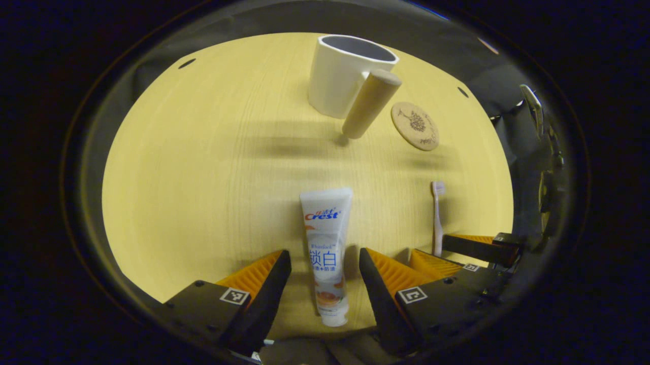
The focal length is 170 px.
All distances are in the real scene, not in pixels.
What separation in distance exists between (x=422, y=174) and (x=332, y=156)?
0.407 feet

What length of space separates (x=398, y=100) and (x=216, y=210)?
0.302 meters

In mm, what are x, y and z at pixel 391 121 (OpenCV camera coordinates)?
(93, -102, 195)

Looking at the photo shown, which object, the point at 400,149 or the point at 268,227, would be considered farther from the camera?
the point at 400,149

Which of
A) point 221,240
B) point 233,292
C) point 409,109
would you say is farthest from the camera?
point 409,109

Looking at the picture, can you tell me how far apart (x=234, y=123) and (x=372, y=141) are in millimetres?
167

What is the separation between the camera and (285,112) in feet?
0.558

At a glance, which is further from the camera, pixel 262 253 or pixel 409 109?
pixel 409 109

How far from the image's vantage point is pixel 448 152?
210 mm

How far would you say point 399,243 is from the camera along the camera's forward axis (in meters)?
0.164

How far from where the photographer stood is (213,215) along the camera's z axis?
0.449 ft

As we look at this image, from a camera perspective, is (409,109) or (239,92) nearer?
(239,92)

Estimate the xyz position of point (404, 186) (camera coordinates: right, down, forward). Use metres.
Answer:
(0.096, 0.000, 0.179)

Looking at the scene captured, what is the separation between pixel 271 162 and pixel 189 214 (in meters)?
0.117

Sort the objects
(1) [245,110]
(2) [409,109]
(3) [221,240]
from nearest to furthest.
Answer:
1. (3) [221,240]
2. (1) [245,110]
3. (2) [409,109]

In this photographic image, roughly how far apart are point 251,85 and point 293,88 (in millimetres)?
65

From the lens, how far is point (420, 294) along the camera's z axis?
0.056m

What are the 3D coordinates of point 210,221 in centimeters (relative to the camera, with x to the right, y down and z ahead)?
(-11.9, 4.1, 13.5)

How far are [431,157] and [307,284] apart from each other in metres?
0.244

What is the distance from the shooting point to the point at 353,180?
0.551 feet

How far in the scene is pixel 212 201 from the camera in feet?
0.457

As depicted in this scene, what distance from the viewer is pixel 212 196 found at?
14.0cm

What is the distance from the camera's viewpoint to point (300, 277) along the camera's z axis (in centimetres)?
13.9
